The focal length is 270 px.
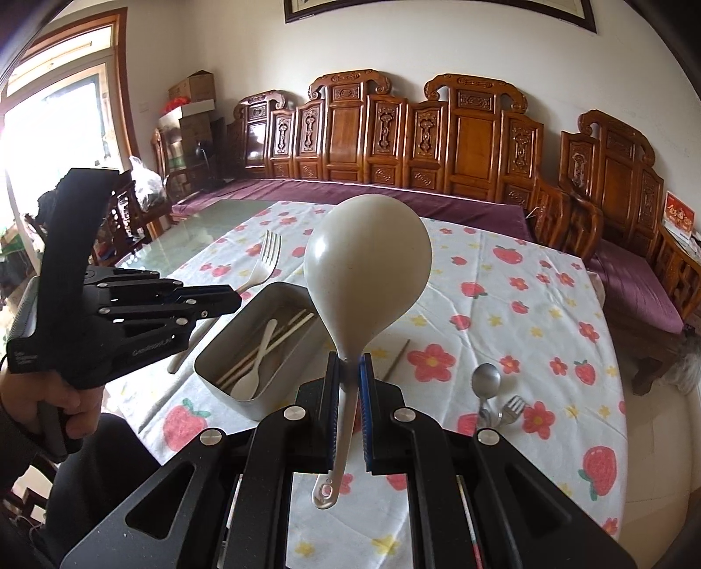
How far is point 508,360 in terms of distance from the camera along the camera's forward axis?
13.65 inches

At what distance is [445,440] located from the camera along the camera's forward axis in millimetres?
66

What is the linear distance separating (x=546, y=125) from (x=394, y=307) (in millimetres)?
1453

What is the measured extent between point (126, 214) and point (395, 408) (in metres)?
1.961

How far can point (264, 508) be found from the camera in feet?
0.140

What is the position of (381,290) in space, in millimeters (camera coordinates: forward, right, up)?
(96, 12, 2)

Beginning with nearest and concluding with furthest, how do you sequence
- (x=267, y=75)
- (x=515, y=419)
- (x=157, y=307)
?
(x=157, y=307) < (x=515, y=419) < (x=267, y=75)

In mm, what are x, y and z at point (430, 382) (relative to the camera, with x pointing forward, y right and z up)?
(337, 110, -116)

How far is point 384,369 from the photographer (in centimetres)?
36.0

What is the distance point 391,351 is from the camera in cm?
38.5

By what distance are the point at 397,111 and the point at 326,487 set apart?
1494 millimetres

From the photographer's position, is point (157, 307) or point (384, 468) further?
point (157, 307)

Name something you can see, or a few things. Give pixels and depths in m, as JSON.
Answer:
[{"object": "grey rectangular metal tray", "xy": [210, 372], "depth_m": 0.342}, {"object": "metal tin", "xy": [280, 293], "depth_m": 0.449}, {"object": "rice paddle", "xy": [366, 272], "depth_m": 0.094}, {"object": "small white plastic spoon", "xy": [253, 376], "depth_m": 0.348}]

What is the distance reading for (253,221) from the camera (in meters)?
0.799

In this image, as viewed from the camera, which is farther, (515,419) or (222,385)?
(222,385)

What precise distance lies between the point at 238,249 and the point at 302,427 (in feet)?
2.196

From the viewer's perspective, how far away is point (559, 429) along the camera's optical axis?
0.245m

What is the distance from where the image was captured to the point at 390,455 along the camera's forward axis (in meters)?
0.066
